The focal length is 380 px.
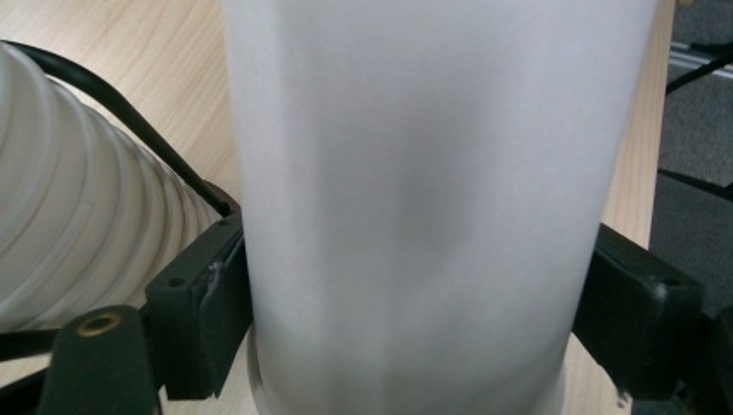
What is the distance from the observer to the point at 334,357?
0.211 feet

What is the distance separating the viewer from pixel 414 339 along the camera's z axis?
6.0 cm

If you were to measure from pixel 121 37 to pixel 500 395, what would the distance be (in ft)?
1.130

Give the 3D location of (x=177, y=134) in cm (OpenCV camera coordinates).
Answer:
(-12.9, -5.0, 25.3)

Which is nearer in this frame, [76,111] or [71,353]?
[71,353]

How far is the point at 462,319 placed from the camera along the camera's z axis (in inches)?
2.31

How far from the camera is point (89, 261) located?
108mm

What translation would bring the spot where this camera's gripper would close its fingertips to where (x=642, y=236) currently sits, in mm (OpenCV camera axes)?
(153, 9, 107)

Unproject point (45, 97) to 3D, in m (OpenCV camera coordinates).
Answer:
(-0.081, -0.028, 0.094)

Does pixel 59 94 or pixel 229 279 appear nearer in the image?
pixel 229 279

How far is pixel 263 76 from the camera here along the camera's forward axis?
5.0 cm

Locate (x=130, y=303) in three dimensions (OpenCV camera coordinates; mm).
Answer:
(-81, 33, 127)

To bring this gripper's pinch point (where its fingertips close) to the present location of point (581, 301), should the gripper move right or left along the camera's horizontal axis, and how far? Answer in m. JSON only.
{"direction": "right", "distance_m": 0.034}

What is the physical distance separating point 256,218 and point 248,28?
28 mm

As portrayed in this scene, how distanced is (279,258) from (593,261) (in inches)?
2.30

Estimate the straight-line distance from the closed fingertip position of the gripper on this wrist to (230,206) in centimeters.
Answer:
14.3

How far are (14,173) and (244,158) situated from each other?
6.4 centimetres

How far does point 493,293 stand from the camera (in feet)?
0.188

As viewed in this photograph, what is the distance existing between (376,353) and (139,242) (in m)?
0.104

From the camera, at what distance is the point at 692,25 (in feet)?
3.930

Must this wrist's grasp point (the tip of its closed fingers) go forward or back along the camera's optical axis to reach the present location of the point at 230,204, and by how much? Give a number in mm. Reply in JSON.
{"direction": "forward", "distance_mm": 112}

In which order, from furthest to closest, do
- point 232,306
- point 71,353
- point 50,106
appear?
point 50,106 → point 232,306 → point 71,353

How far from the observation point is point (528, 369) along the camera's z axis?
0.068 meters

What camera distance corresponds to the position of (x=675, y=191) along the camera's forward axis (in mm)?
323

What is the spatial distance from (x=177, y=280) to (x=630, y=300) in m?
0.076

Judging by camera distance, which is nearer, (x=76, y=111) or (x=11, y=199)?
(x=11, y=199)

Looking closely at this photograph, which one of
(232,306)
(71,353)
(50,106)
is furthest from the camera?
(50,106)
